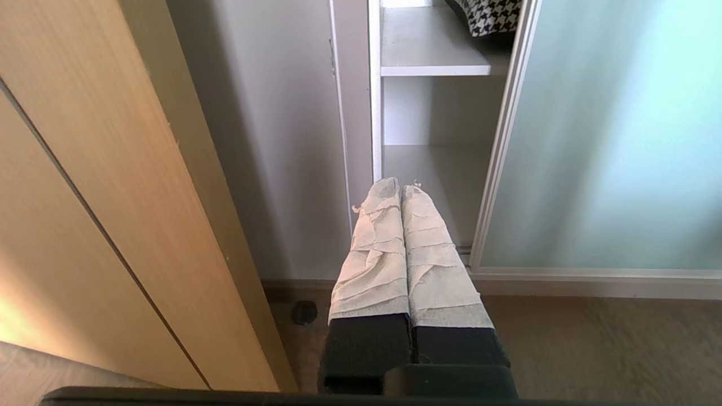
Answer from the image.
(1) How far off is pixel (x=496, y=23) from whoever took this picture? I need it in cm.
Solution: Roughly 63.9cm.
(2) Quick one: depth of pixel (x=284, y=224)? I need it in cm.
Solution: Roughly 77.7cm.
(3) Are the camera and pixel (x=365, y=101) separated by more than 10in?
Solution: Yes.
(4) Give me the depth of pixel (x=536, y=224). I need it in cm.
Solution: Roughly 77.9cm.
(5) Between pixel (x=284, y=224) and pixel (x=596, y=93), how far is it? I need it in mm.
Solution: Roughly 614mm.
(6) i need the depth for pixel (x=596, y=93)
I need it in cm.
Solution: Roughly 58.0cm.
